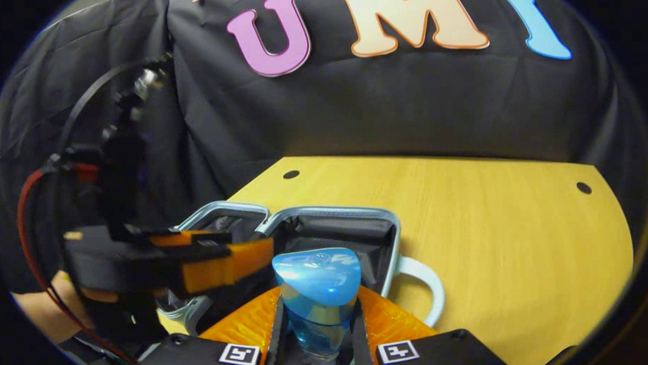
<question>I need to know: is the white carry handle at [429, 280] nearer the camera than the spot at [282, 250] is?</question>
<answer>Yes.</answer>
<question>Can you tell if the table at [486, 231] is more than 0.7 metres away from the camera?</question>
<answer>No.</answer>
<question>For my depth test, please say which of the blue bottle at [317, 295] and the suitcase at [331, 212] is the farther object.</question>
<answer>The suitcase is further.</answer>
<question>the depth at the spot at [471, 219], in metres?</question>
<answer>Close to 0.385 metres.</answer>
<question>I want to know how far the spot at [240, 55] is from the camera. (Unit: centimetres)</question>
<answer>61.9 centimetres from the camera.</answer>
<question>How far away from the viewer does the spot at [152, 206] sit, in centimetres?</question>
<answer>It's 74.0 centimetres away.</answer>
